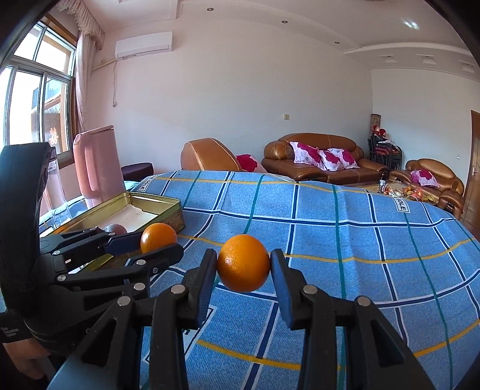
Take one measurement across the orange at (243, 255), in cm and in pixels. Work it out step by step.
Real span ≈ 3.8 cm
Endpoints: (243, 234), (243, 292)
Span in the image = 292 − 234 = 58 px
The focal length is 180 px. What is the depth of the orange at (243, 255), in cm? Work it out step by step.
Distance = focal length × real span / span in the image = 180 × 3.8 / 58 = 11.8 cm
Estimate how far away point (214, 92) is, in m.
2.172
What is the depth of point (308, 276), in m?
0.214
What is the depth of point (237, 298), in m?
0.191
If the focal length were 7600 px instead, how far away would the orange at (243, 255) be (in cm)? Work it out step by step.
Distance = focal length × real span / span in the image = 7600 × 3.8 / 58 = 497.9 cm
